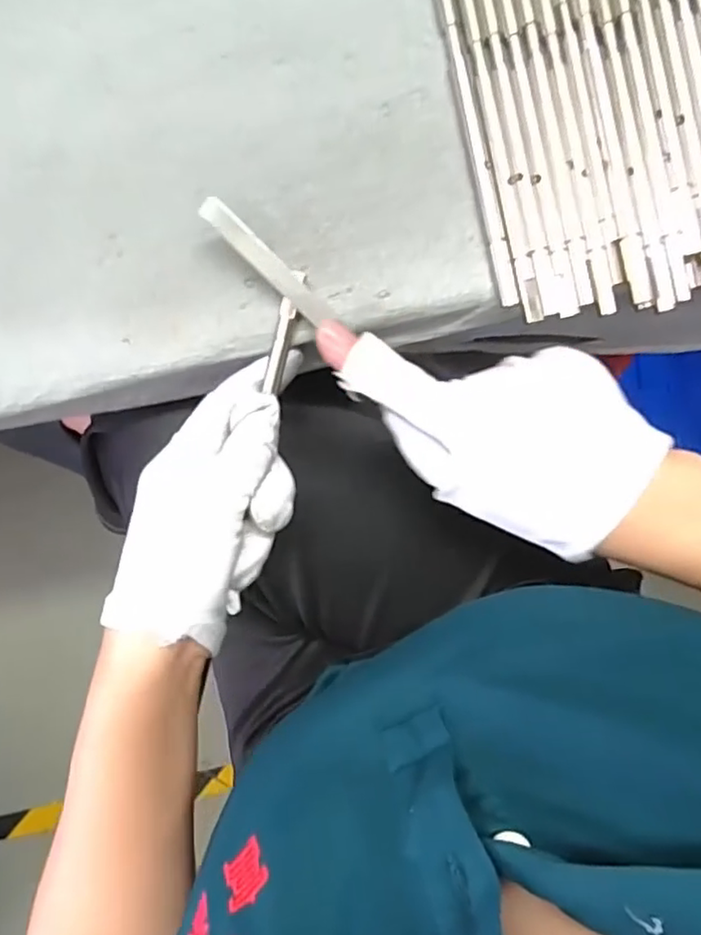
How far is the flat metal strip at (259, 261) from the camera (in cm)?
26.1
